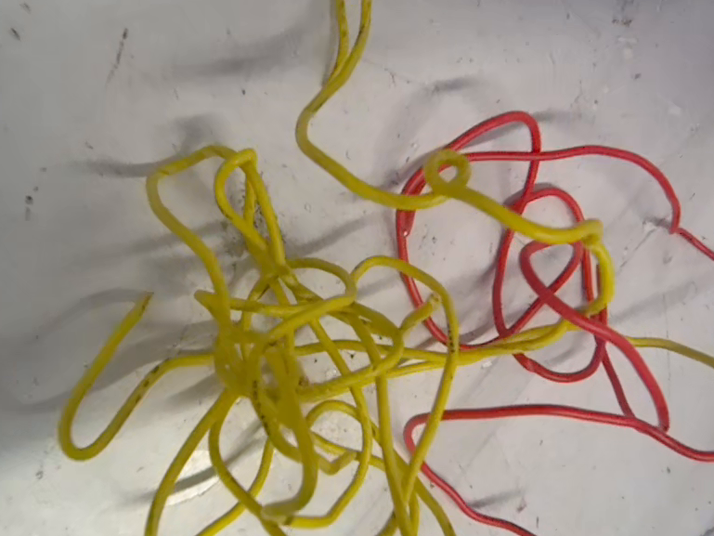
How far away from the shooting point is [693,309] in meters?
0.286

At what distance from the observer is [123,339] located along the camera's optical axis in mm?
155

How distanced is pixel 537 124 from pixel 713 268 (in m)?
0.137

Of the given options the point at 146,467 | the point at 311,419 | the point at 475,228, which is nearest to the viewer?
the point at 146,467

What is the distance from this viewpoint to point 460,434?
0.714 feet

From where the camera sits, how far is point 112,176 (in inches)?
5.97

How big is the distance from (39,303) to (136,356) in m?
0.027

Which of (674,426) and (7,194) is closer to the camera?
(7,194)

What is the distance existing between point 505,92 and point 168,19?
0.116 m

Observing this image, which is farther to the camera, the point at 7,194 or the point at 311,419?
the point at 311,419

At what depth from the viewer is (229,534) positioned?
6.83 inches

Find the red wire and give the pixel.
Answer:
(545, 295)

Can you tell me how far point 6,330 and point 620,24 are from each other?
0.234 m

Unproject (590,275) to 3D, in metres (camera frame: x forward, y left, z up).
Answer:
(0.243, -0.087, -0.003)

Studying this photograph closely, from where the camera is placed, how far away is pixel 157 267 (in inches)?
6.25

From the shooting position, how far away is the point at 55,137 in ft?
0.473

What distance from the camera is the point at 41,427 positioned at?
0.477ft

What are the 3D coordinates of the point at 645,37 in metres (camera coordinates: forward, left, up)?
(0.258, -0.112, 0.084)
